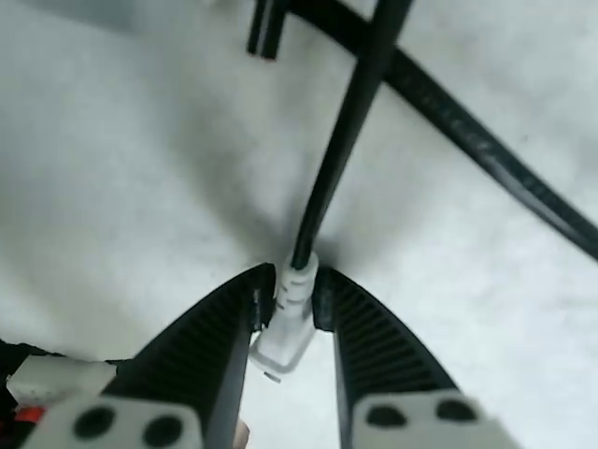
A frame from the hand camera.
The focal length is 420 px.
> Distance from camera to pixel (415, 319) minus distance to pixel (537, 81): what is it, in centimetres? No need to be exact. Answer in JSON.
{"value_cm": 5}
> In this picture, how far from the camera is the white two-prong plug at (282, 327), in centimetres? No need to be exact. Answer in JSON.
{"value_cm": 13}
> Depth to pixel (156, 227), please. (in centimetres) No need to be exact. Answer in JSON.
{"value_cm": 13}
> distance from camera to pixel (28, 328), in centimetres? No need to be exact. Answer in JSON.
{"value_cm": 19}
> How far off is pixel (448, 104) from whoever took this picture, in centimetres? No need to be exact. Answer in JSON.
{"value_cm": 8}
